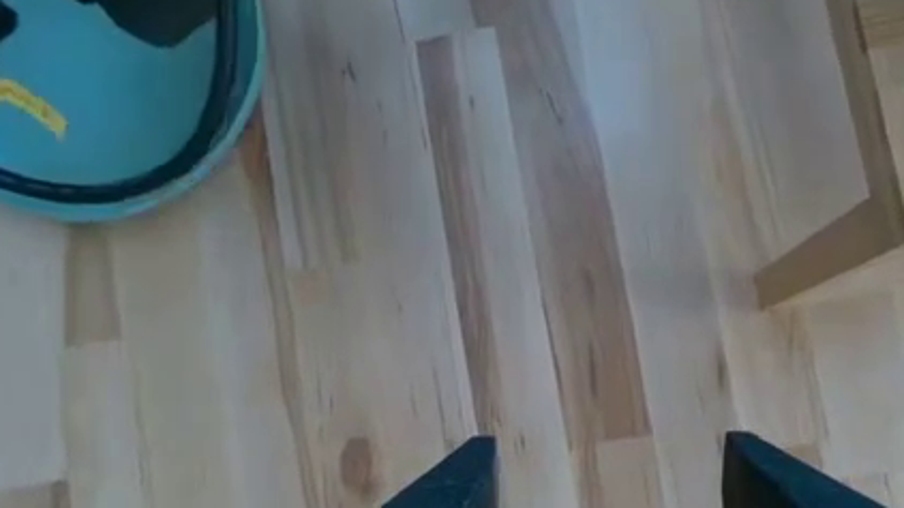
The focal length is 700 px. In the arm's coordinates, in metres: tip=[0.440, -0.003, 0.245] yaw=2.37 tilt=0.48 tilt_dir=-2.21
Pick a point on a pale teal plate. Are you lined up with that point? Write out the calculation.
Pale teal plate: pixel (86, 116)
Where the gripper would land: (602, 439)
Offset right in the image ~ -0.284 m
Offset up in the image ~ 0.174 m
Image right, in the arm's axes = (cos(yaw), sin(yaw)) = (cos(2.37), sin(2.37)) = (-0.717, 0.697)
Image up, in the arm's axes = (-sin(yaw), cos(yaw)) = (-0.697, -0.717)
Move = offset right * image right + offset up * image up = -0.284 * (-0.717, 0.697) + 0.174 * (-0.697, -0.717) = (0.082, -0.323) m
Target = tip + move = (0.440, -0.003) + (0.082, -0.323) = (0.522, -0.326) m
Length of the move = sqrt(0.082**2 + (-0.323)**2) = 0.333 m
Lined up (within 0.02 m)? 0.333 >= 0.02, so no
